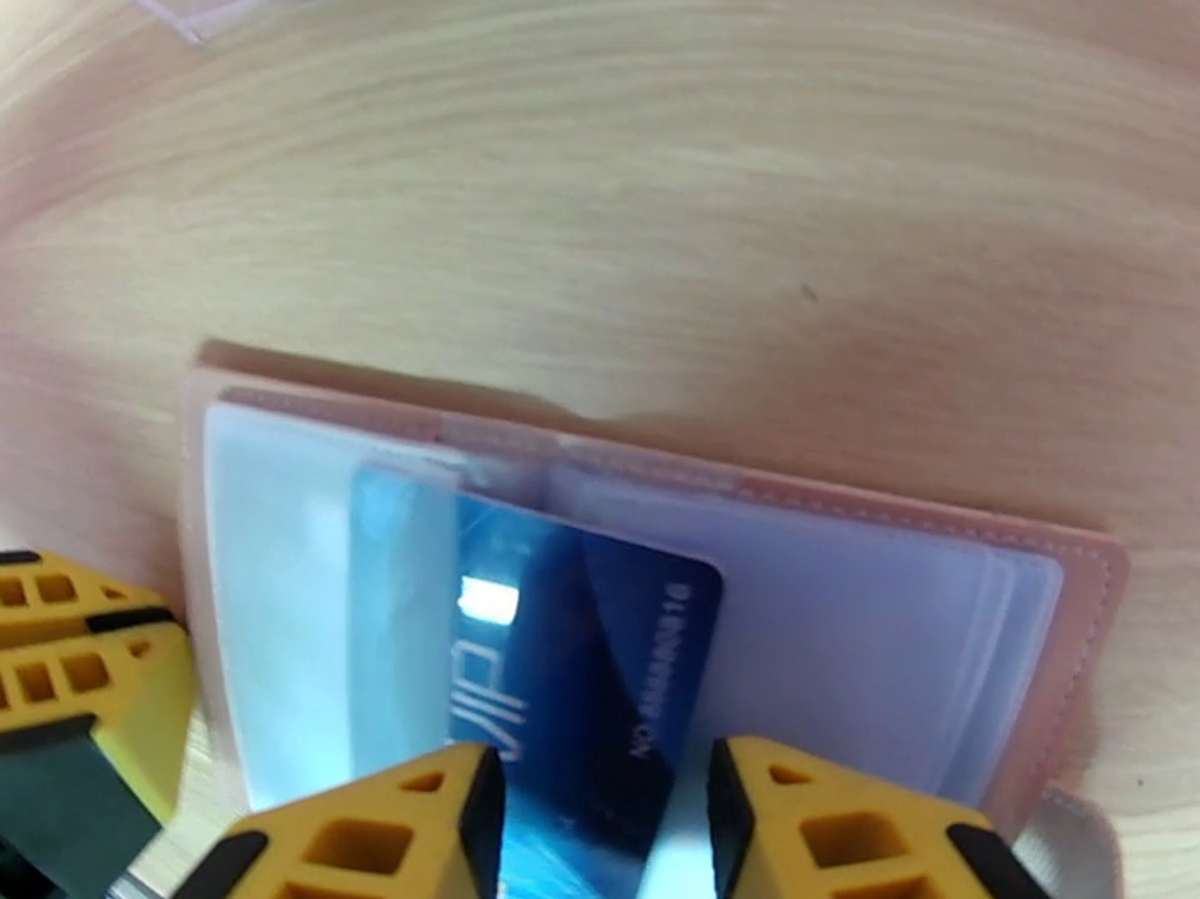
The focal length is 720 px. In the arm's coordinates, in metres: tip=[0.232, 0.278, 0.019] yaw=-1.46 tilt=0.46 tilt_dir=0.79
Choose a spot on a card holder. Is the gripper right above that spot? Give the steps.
Card holder: at (1015, 598)
Spot straight below the gripper: (621, 758)
Offset right in the picture: about 0.053 m
Offset up in the picture: about 0.025 m
Picture right, in the arm's axes = (cos(yaw), sin(yaw)) = (cos(-1.46), sin(-1.46)) = (0.111, -0.994)
Picture up, in the arm's axes = (-sin(yaw), cos(yaw)) = (0.994, 0.111)
Move = offset right * picture right + offset up * picture up = 0.053 * (0.111, -0.994) + 0.025 * (0.994, 0.111) = (0.031, -0.050) m
Goal = tip + move = (0.232, 0.278) + (0.031, -0.050) = (0.263, 0.228) m
Length of the move = sqrt(0.031^2 + (-0.050)^2) = 0.059 m
Lined up (within 0.02 m)? 0.059 >= 0.02, so no
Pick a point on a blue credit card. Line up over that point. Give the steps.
Blue credit card: at (581, 644)
Spot straight below the gripper: (621, 758)
Offset right in the picture: about -0.005 m
Offset up in the picture: about 0.019 m
Picture right, in the arm's axes = (cos(yaw), sin(yaw)) = (cos(-1.46), sin(-1.46)) = (0.111, -0.994)
Picture up, in the arm's axes = (-sin(yaw), cos(yaw)) = (0.994, 0.111)
Move = offset right * picture right + offset up * picture up = -0.005 * (0.111, -0.994) + 0.019 * (0.994, 0.111) = (0.018, 0.007) m
Goal = tip + move = (0.232, 0.278) + (0.018, 0.007) = (0.250, 0.285) m
Length of the move = sqrt(0.018^2 + 0.007^2) = 0.019 m
Lined up before moving (within 0.02 m)? 0.019 < 0.02, so yes
